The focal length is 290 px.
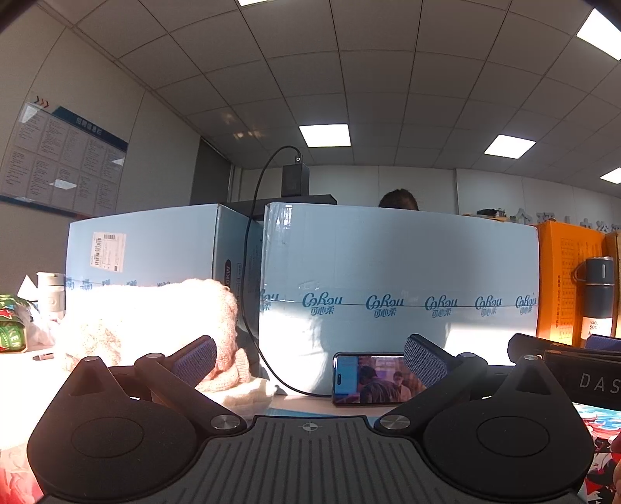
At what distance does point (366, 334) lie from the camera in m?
0.38

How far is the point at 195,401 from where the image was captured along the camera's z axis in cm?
6.9

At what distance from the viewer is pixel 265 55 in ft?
5.96

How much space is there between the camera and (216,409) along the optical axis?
66 millimetres

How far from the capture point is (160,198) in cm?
264.8

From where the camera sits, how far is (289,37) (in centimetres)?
161.5

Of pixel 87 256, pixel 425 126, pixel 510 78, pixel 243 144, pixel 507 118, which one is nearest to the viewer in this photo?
pixel 87 256

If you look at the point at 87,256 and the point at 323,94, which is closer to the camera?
the point at 87,256

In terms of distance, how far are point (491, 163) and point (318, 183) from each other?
8.394 ft

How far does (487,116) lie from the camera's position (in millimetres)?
2249

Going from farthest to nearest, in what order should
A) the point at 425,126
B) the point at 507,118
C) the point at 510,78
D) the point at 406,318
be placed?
the point at 425,126 > the point at 507,118 > the point at 510,78 > the point at 406,318

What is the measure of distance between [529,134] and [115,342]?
370.6cm

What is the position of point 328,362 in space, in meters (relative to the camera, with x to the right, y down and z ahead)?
(0.023, 0.129, 0.380)

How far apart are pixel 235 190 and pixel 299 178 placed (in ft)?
13.35

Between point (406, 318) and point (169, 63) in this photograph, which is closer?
point (406, 318)

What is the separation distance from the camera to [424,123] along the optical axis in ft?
8.81

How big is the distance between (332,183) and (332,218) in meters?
3.90

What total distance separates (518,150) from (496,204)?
3.243 feet

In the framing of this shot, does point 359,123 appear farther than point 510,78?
Yes

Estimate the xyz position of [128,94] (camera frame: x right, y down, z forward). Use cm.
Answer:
(-166.6, -157.3, 190.3)

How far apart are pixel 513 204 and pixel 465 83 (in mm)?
2415

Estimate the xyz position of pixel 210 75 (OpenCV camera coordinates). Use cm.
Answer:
(-89.6, -170.1, 206.2)

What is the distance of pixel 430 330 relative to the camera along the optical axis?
380 millimetres
